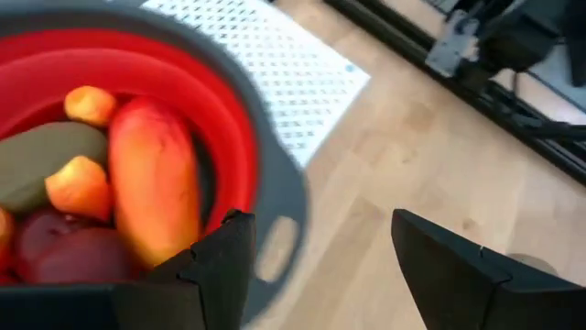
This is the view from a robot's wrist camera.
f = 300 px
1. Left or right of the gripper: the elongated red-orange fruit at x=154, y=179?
left
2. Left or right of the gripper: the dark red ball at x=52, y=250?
left
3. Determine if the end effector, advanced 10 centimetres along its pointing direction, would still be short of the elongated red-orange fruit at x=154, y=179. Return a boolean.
false
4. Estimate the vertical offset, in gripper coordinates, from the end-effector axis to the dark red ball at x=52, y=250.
down 25 millimetres
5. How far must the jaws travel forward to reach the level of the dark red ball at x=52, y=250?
14 millimetres
